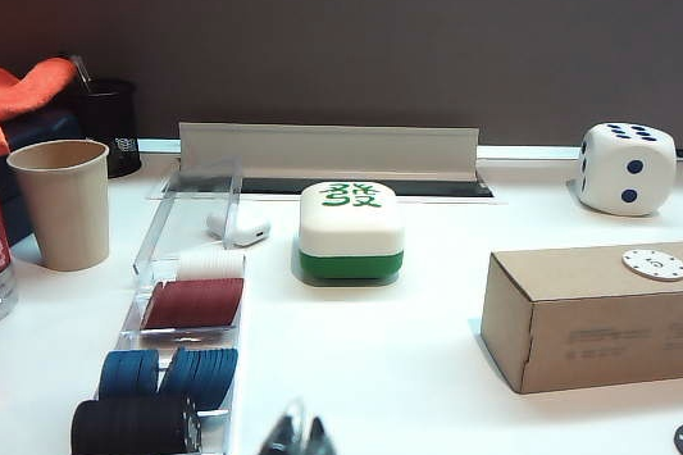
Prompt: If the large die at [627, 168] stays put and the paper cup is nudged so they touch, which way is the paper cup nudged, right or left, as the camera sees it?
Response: Right.

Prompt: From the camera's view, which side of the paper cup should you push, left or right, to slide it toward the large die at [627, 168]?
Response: Left.

